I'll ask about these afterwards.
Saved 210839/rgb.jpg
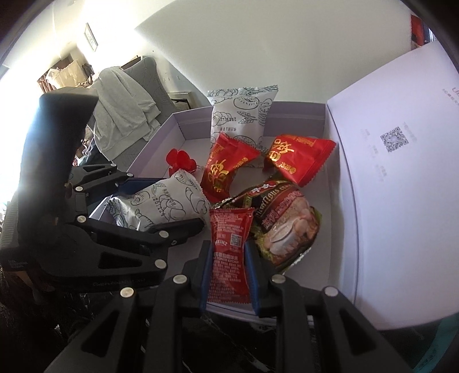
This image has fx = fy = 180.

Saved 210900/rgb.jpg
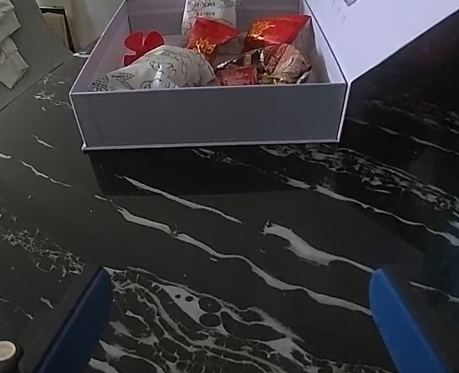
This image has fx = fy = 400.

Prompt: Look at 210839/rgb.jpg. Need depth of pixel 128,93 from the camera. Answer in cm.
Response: 59.8 cm

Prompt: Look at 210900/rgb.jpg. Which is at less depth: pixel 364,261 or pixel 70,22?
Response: pixel 364,261

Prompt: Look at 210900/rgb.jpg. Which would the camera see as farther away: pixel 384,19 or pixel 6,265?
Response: pixel 384,19

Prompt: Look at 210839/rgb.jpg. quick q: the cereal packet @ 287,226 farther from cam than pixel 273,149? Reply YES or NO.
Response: NO

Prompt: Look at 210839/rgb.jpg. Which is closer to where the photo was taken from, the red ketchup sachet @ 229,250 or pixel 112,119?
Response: the red ketchup sachet @ 229,250

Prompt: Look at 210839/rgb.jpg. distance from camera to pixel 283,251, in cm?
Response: 10.8 cm

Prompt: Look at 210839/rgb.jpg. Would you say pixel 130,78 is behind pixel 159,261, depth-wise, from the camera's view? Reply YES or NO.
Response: YES

